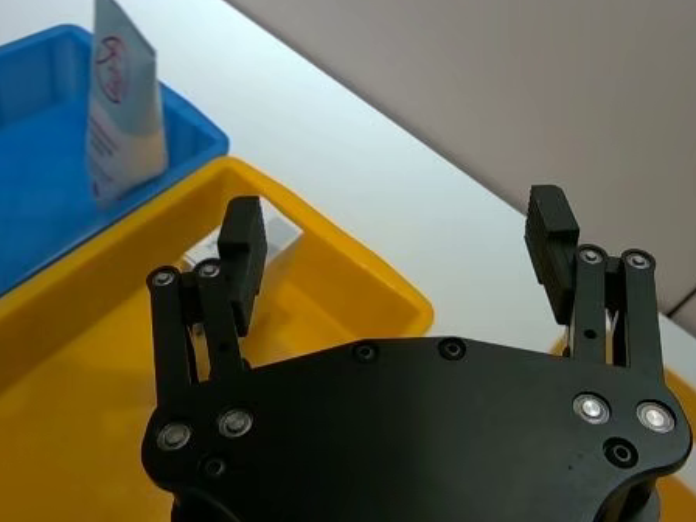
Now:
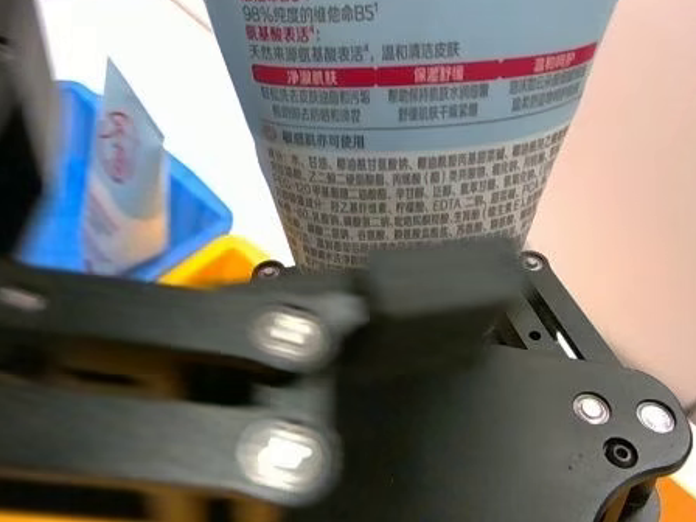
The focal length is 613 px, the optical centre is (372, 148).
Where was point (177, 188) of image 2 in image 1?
[175, 117]
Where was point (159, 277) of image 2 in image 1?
[159, 194]
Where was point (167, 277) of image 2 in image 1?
[166, 194]
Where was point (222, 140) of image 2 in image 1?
[216, 81]
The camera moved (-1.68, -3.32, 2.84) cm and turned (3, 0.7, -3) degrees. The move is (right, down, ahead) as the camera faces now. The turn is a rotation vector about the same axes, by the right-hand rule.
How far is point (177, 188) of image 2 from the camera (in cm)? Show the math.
In image 1: (175, 117)
Lens distortion: small
Without the rotation = (175, 117) rotated by (-3, -0.7, 3) degrees = (168, 139)
Disparity in y = 139 - 188 = -49 px
Pixels from centre = 139 - 148 = -9 px
Depth = (focal length * move down - pixels from centre * move ahead) / disparity = (613 * (-3.32) - (-9) * 2.84) / (-49) = (-2035.16 - (-25.56)) / (-49) = -2009.6 / (-49) = 41.0 cm
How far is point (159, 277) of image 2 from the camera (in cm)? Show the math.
In image 1: (159, 194)
Lens distortion: small
Without the rotation = (159, 194) rotated by (-3, -0.7, 3) degrees = (147, 215)
Disparity in y = 215 - 277 = -62 px
Pixels from centre = 215 - 148 = 67 px
Depth = (focal length * move down - pixels from centre * move ahead) / disparity = (613 * (-3.32) - 67 * 2.84) / (-62) = (-2035.16 - 190.28) / (-62) = -2225.44 / (-62) = 35.9 cm
